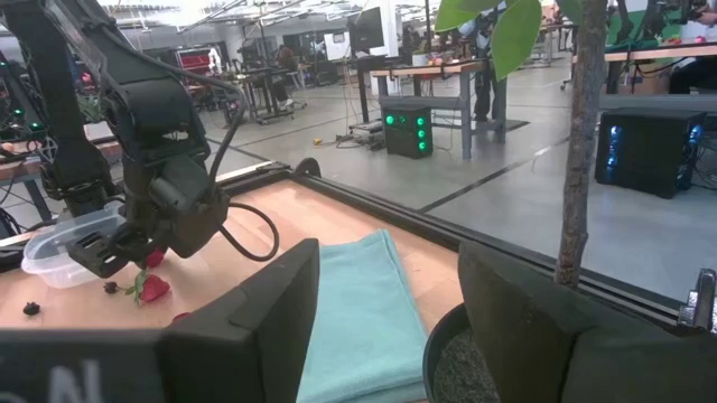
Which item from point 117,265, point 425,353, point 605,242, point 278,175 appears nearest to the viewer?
point 425,353

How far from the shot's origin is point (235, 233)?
59.8cm

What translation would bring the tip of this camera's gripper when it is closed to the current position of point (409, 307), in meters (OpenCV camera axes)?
(0.038, 0.082, 0.236)

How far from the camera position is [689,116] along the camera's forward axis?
218.6 cm

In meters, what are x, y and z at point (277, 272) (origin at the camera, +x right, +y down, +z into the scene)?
(-0.018, 0.016, 0.082)

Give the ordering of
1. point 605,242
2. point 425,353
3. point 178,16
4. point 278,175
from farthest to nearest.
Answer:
1. point 178,16
2. point 605,242
3. point 278,175
4. point 425,353

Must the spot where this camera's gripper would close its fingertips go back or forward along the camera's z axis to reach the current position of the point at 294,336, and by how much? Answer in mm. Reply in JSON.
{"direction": "back", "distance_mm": 29}

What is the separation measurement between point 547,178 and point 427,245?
8.851 feet

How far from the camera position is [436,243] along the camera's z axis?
483 mm

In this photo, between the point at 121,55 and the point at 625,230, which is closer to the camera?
the point at 121,55

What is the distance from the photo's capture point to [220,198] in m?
0.405

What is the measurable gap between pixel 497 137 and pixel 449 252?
12.176 feet

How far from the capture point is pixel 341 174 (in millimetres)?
3438

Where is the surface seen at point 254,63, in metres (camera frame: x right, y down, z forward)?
(-1.258, -1.689, 4.423)

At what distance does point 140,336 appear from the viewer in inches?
1.43

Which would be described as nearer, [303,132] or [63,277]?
[63,277]

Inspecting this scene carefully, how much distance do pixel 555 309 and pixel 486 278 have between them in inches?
0.88

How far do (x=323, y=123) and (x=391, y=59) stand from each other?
1355 millimetres

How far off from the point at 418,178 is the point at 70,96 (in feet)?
8.971

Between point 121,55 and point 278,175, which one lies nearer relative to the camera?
point 121,55

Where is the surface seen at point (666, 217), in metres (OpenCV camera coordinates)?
(1.814, 0.095, 2.118)

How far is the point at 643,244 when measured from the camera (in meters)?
1.897

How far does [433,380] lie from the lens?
18.1cm

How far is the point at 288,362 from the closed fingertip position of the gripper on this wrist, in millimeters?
43

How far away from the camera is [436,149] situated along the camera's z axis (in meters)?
3.771

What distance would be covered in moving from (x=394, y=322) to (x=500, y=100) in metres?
3.778

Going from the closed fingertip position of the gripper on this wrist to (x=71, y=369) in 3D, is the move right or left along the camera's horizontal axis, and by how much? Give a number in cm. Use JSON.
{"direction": "left", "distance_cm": 3.9}
